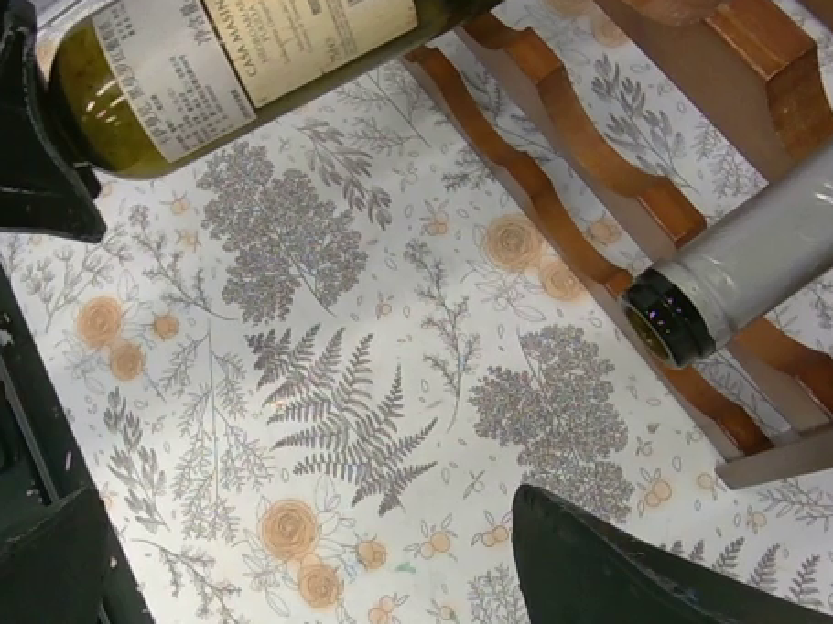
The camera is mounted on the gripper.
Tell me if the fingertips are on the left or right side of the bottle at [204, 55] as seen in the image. right
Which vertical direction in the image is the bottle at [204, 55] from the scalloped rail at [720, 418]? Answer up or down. up
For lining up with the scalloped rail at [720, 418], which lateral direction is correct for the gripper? right
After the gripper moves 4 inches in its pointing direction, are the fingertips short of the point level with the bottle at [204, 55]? yep
